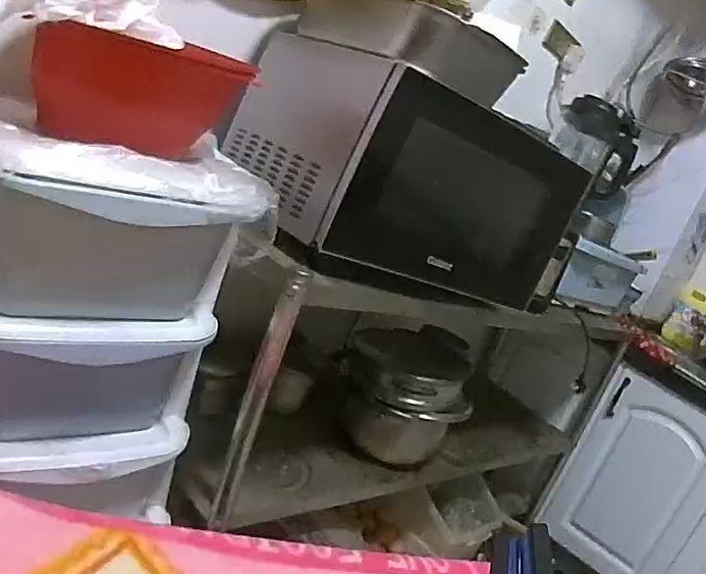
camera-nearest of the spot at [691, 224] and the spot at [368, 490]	the spot at [368, 490]
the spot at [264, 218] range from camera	76 cm
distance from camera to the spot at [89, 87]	59 cm
